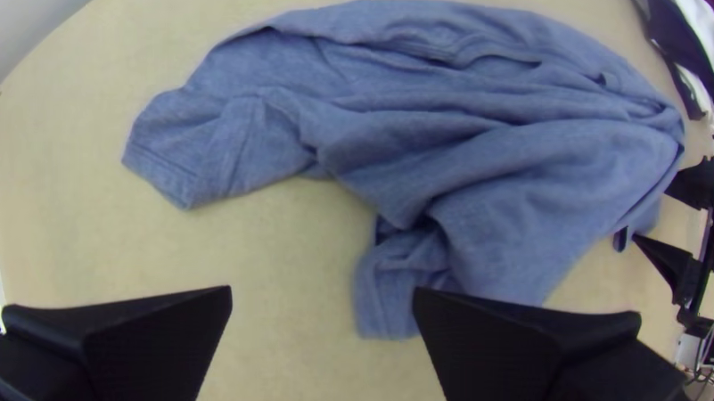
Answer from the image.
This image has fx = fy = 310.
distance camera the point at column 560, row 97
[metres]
0.19
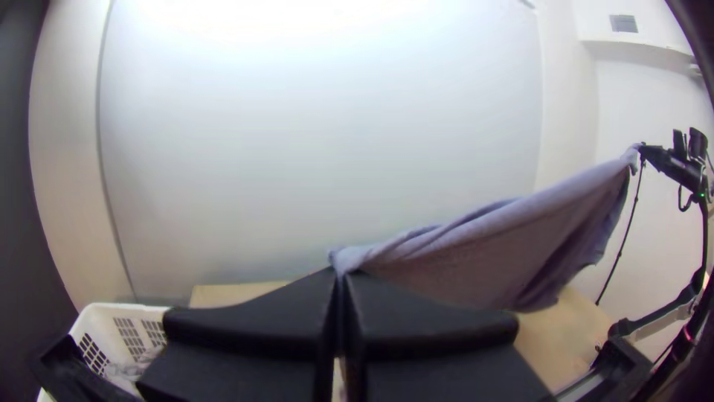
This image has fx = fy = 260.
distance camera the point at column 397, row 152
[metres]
0.82
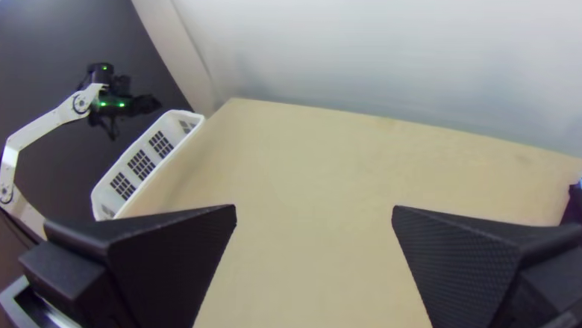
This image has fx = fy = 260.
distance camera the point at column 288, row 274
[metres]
0.39
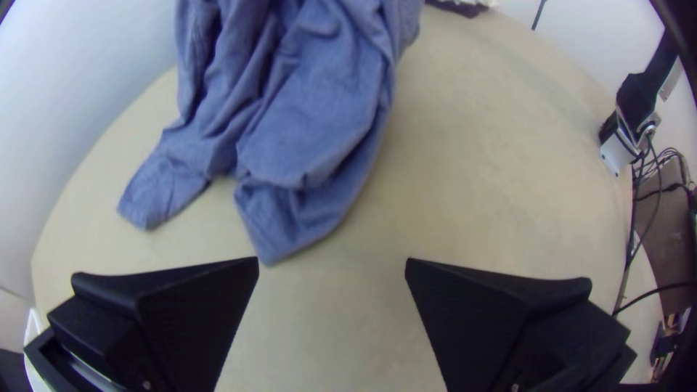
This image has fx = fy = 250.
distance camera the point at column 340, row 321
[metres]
0.17
